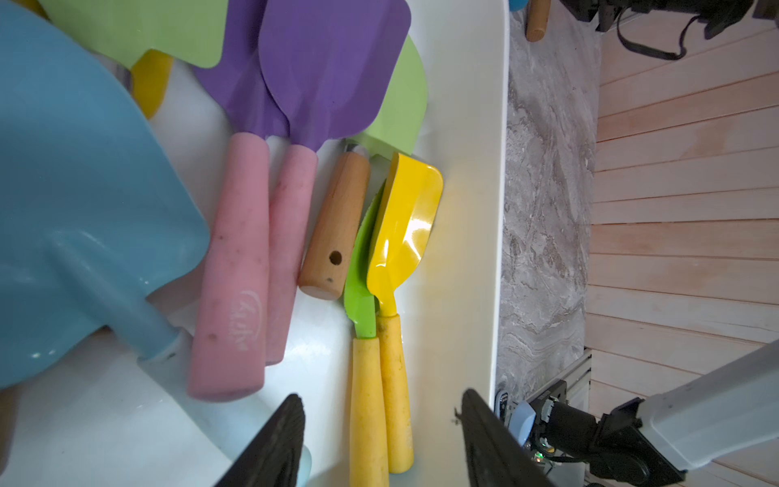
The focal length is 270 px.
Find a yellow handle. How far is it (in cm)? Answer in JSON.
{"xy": [371, 394], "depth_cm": 16.9}
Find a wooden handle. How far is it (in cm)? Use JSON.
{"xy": [328, 256], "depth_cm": 13.8}
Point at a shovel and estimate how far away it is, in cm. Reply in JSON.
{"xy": [415, 181], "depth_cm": 18.0}
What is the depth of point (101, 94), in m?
0.075
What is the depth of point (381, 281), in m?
0.183
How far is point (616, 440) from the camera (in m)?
0.341
